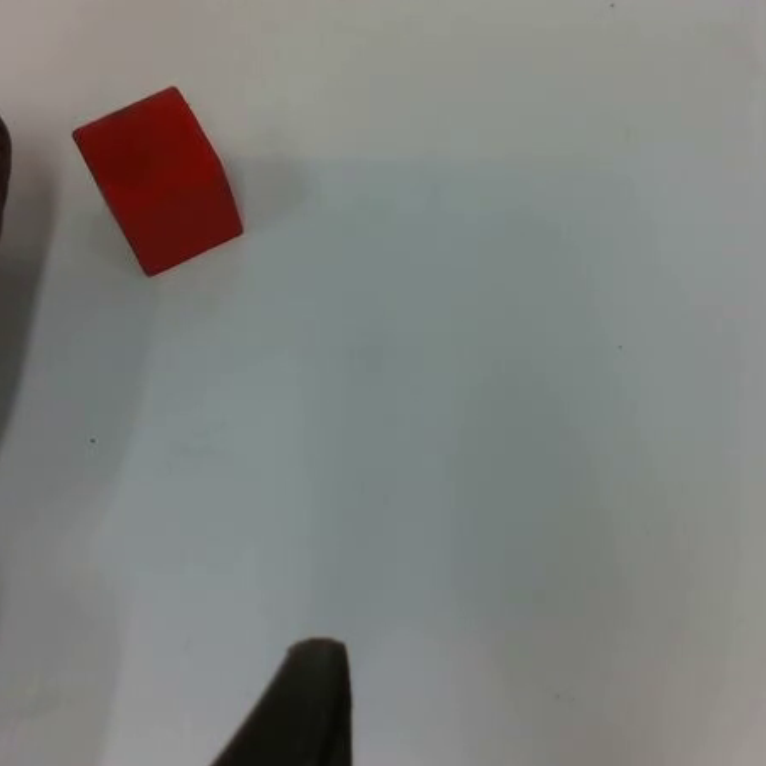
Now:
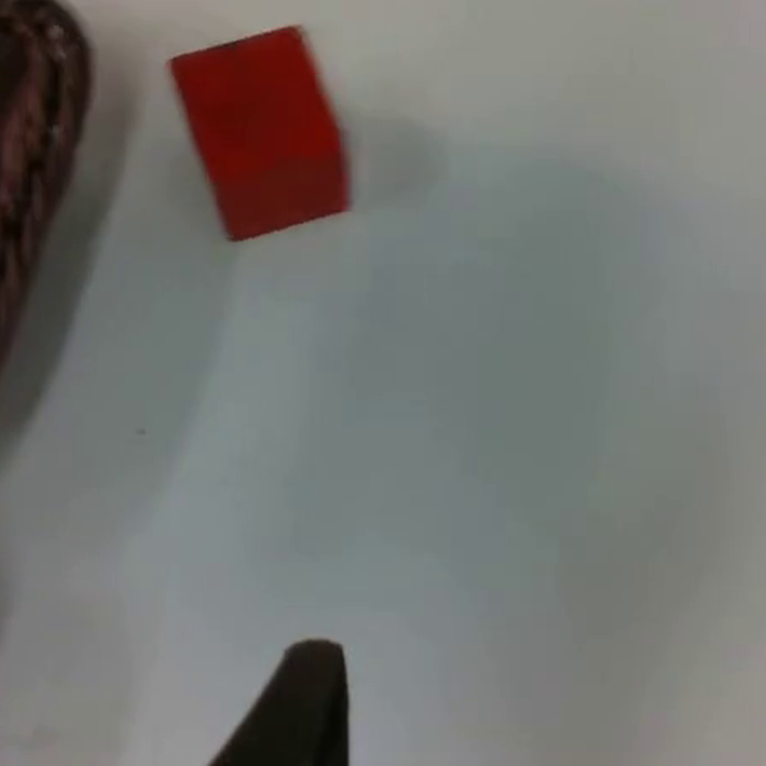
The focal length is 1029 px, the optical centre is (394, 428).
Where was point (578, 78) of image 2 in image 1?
[419, 103]
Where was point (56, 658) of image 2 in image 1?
[47, 636]
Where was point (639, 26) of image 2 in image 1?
[463, 54]
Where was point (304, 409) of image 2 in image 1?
[230, 399]
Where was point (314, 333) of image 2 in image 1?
[230, 337]
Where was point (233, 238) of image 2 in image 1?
[148, 273]
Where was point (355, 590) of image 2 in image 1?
[294, 537]
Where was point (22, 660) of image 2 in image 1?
[18, 643]
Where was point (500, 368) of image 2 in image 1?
[391, 338]
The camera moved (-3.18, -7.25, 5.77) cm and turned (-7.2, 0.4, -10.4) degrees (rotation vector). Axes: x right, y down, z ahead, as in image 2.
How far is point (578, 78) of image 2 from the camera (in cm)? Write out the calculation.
In image 1: (419, 103)
Lens distortion: small
Corrected for the turn = (419, 103) rotated by (7.2, -0.4, 10.4) degrees = (486, -35)
Disparity in y = -35 - 78 = -113 px
Pixels from centre = -35 - 428 = -463 px
Depth = (focal length * move down - pixels from centre * move ahead) / disparity = (1029 * (-7.25) - (-463) * 5.77) / (-113) = (-7460.25 - (-2671.51)) / (-113) = -4788.74 / (-113) = 42.4 cm
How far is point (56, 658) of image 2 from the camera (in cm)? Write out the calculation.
In image 1: (47, 636)
Lens distortion: small
Corrected for the turn = (47, 636) rotated by (7.2, -0.4, 10.4) degrees = (24, 440)
Disparity in y = 440 - 658 = -218 px
Pixels from centre = 440 - 428 = 12 px
Depth = (focal length * move down - pixels from centre * move ahead) / disparity = (1029 * (-7.25) - 12 * 5.77) / (-218) = (-7460.25 - 69.24) / (-218) = -7529.49 / (-218) = 34.5 cm
